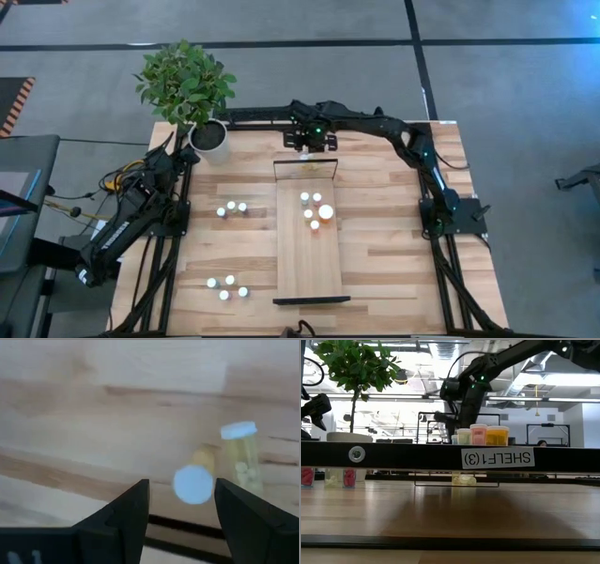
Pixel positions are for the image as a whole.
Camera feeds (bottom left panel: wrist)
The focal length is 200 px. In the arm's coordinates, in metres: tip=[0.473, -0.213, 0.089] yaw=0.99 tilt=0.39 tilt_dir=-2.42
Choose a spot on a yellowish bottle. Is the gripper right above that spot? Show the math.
Yellowish bottle: at (242, 458)
Going straight down, the gripper lands at: (194, 471)
Gap right in the image ≈ 0.029 m
Gap up in the image ≈ -0.005 m (measured in the arm's xy plane; from this camera angle, the point appears above the landing spot)
Image right, in the arm's axes = (cos(yaw), sin(yaw)) = (cos(0.99), sin(0.99)) = (0.549, 0.836)
Image up, in the arm's axes = (-sin(yaw), cos(yaw)) = (-0.836, 0.549)
Move = gap right × image right + gap up × image up = 0.029 × (0.549, 0.836) + (-0.005) × (-0.836, 0.549) = (0.020, 0.021) m
Target = tip + move = (0.473, -0.213) + (0.020, 0.021) = (0.493, -0.192) m
Distance to move = √(0.020² + 0.021²) = 0.029 m
Lined up (within 0.02 m)? 0.029 ≥ 0.02, so no
